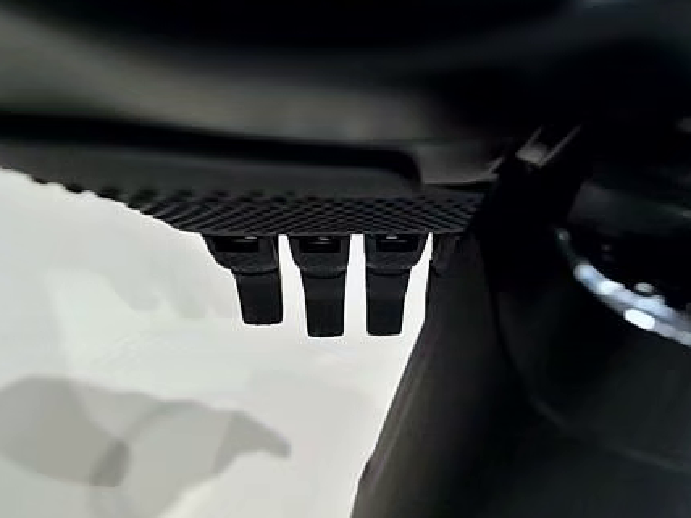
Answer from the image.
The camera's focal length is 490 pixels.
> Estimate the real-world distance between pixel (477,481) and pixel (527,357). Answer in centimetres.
It comes to 2.2 cm.
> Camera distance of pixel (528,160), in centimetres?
The camera is 6.7 cm from pixel (528,160).
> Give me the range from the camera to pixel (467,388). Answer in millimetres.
It's 75 mm away.
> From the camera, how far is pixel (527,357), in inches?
Close to 2.6 in.
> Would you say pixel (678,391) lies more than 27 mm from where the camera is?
yes
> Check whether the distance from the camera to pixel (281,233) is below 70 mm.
no
